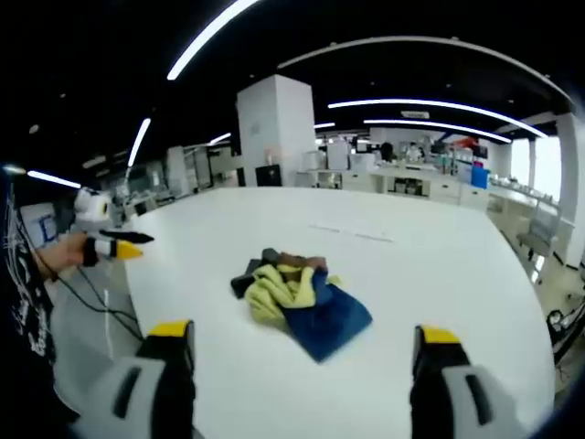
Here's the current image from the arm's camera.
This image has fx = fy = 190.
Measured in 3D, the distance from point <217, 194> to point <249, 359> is 1.56m.
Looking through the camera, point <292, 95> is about 2.73m away.
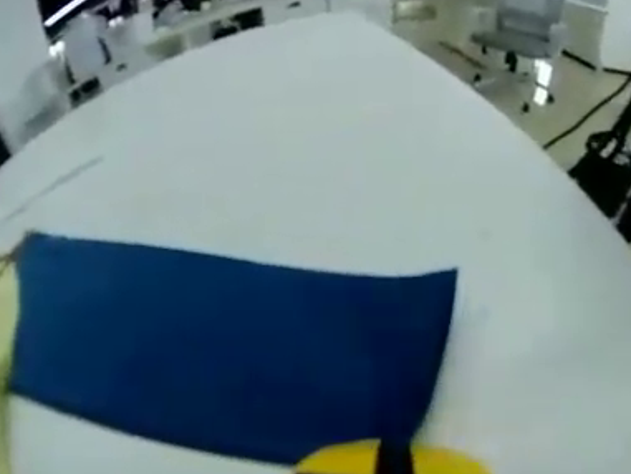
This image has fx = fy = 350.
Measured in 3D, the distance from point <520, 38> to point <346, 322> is 2.38m.
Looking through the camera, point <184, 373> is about 0.15m away.
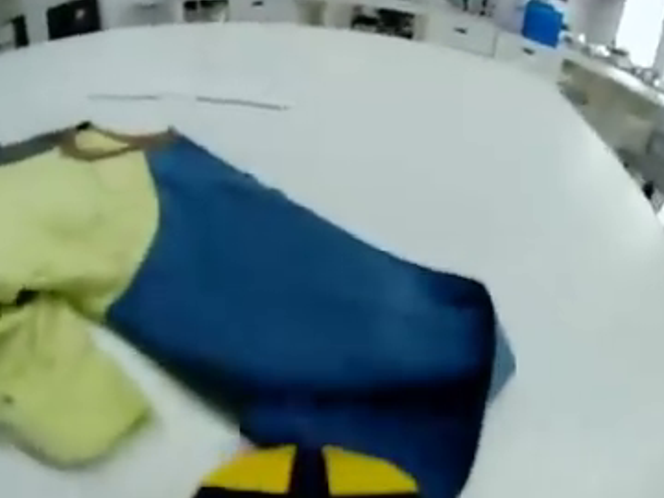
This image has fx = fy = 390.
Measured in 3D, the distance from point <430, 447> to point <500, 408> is 0.05m.
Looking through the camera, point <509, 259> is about 0.25m away.
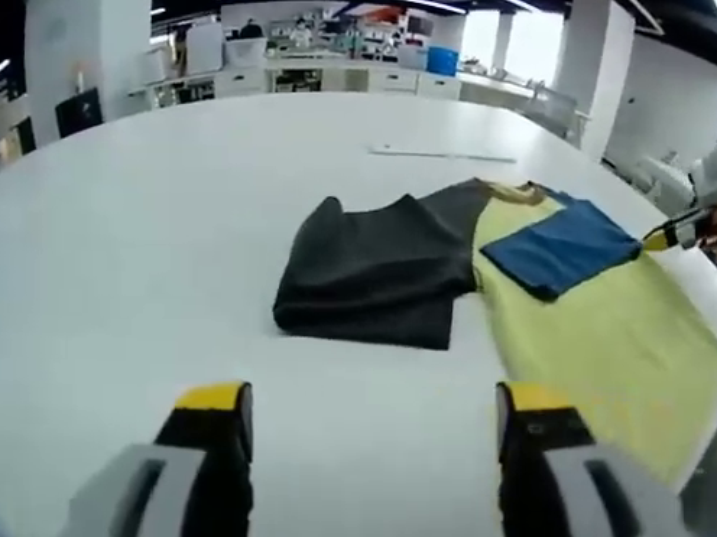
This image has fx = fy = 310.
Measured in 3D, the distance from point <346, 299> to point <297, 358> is 0.06m.
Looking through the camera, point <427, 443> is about 0.15m away.
